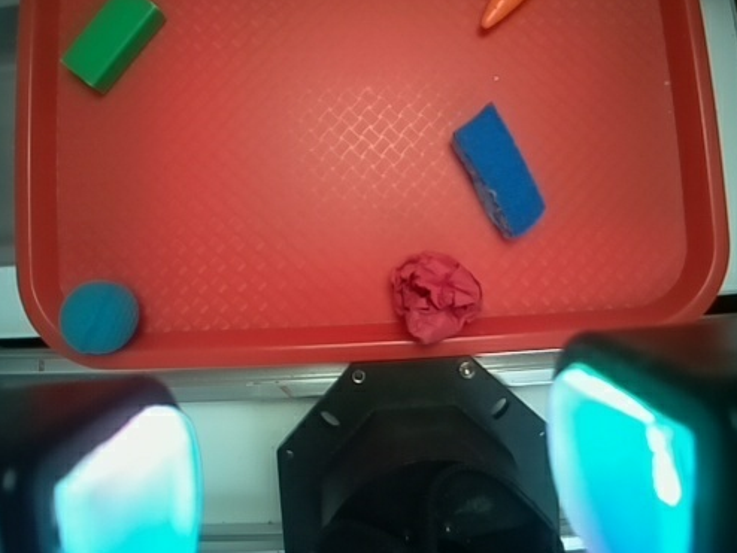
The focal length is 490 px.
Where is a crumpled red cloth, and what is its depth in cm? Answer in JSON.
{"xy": [434, 298], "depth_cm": 26.1}
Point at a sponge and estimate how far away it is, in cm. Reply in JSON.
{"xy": [499, 167], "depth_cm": 28.1}
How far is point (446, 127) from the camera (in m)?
0.295
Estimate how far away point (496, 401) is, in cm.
26.1
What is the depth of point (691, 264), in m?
0.283
